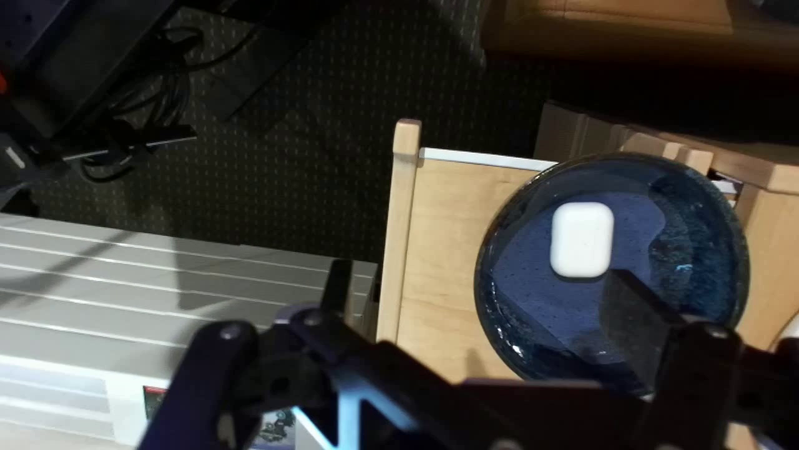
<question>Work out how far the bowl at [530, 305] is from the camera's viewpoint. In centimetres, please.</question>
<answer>It's 38.9 centimetres away.</answer>
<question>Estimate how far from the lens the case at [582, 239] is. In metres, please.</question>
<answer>It's 0.357 metres away.</answer>
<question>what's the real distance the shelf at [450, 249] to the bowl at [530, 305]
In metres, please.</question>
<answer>0.083 metres or so.</answer>
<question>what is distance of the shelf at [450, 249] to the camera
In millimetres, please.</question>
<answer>397 millimetres from the camera.</answer>
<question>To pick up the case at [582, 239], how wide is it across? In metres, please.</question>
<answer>It's about 0.047 metres across.</answer>
